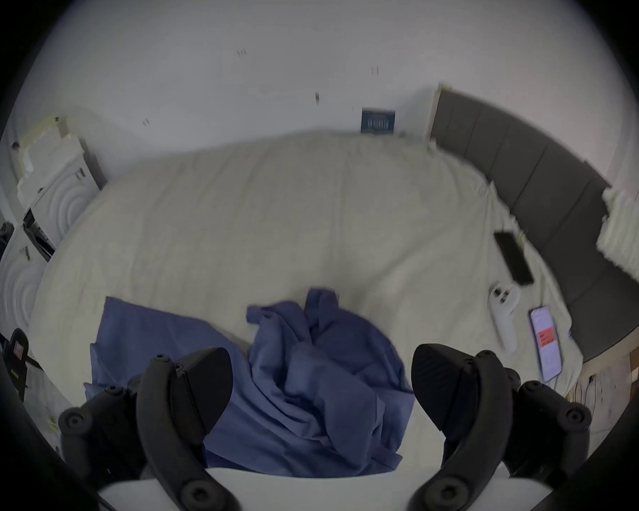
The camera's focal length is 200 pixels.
How far apart, point to point, are the spot at x=475, y=311 and the spot at x=222, y=290 in cm?
Answer:
It's about 44.0 cm.
The spot at x=475, y=311 — depth in cm?
Answer:
Its depth is about 27.1 cm.
What's the camera depth reading for the spot at x=383, y=81 in cm?
Answer:
Depth: 67.5 cm.
Which lies at a shorter distance from the camera: the spot at x=222, y=290 or the spot at x=194, y=214?
Answer:
The spot at x=222, y=290 sits closer.
